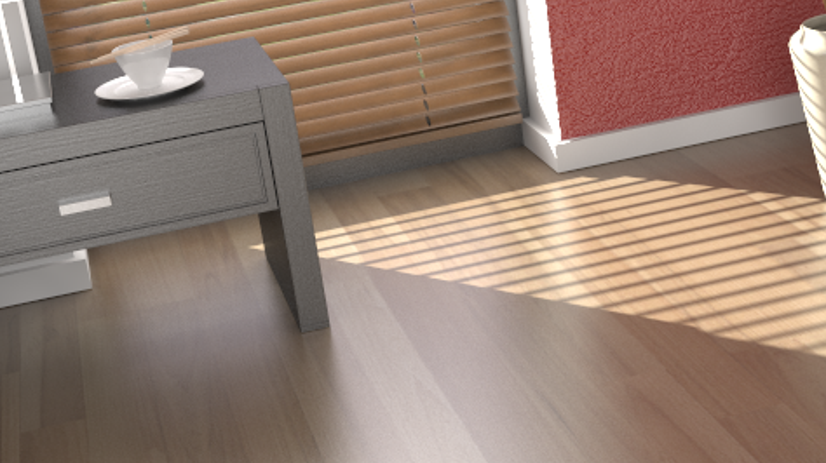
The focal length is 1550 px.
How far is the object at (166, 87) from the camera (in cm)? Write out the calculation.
Edges: (94, 95), (204, 74)
Real size ~ 18.3 cm
Size in the image = sqrt((204 - 94)**2 + (95 - 74)**2) = 112 px
Depth = focal length * real size / size in the image = 1550 * 18.3 / 112 = 253.3 cm
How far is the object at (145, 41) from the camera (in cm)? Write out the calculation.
Edges: (111, 53), (189, 32)
Real size ~ 13.1 cm
Size in the image = sqrt((189 - 111)**2 + (53 - 32)**2) = 81 px
Depth = focal length * real size / size in the image = 1550 * 13.1 / 81 = 250.7 cm
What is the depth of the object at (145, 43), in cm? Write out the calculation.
Edges: (111, 54), (189, 32)
Real size ~ 13.1 cm
Size in the image = sqrt((189 - 111)**2 + (54 - 32)**2) = 81 px
Depth = focal length * real size / size in the image = 1550 * 13.1 / 81 = 250.7 cm
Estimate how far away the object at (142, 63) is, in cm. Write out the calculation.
Edges: (113, 53), (171, 53)
Real size ~ 9.5 cm
Size in the image = 171 - 113 = 58 px
Depth = focal length * real size / size in the image = 1550 * 9.5 / 58 = 253.9 cm
